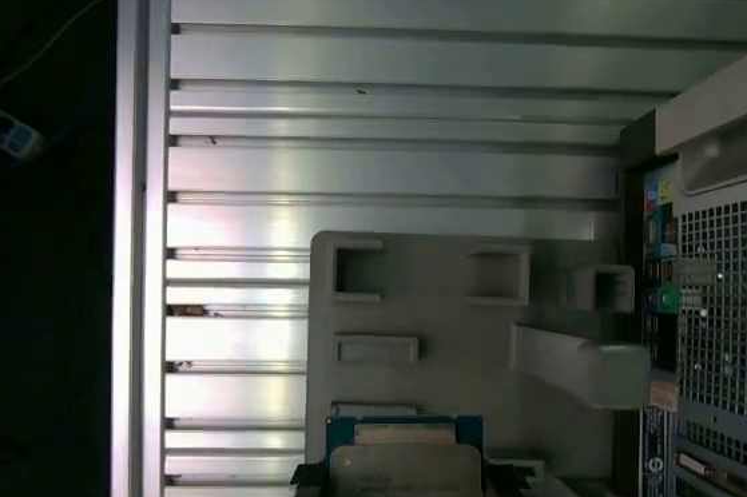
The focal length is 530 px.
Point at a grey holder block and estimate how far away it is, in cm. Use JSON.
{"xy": [607, 376], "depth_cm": 23.2}
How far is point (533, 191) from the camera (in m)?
0.377
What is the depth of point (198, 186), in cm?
37.0
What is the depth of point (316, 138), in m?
0.374
